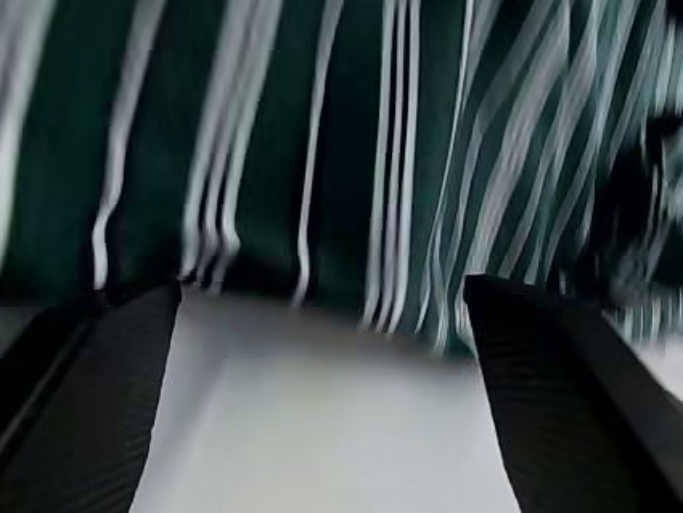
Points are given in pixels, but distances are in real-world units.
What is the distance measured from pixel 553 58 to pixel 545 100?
0.044 feet

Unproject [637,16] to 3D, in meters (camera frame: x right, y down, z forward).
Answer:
(0.127, -0.103, 0.214)

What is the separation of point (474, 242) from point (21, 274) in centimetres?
13.0

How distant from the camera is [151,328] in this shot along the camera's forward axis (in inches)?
2.98

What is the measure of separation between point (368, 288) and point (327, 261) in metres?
0.014

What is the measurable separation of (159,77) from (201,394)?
6.6 centimetres

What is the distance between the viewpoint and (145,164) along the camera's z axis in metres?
0.082

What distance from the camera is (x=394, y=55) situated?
109mm

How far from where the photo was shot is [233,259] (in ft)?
0.309

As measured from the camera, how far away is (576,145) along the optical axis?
19.9cm

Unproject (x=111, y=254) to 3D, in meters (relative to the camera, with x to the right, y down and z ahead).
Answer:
(-0.039, 0.000, 0.081)

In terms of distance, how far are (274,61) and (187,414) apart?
76 mm

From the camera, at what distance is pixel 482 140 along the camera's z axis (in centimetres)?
15.6

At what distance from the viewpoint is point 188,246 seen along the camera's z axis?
0.088m

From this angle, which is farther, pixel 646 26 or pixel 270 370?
pixel 646 26

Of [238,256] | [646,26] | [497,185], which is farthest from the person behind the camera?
[646,26]

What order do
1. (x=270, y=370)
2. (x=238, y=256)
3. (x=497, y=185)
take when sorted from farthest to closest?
1. (x=497, y=185)
2. (x=270, y=370)
3. (x=238, y=256)

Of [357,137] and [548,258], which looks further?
[548,258]

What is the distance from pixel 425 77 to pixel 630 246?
181 millimetres

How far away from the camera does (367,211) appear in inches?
4.41

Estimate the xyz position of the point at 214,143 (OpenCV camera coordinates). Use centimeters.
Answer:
(-2.3, -2.1, 8.9)

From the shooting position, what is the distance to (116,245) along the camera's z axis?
0.082 m

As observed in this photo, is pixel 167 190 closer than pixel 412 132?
Yes
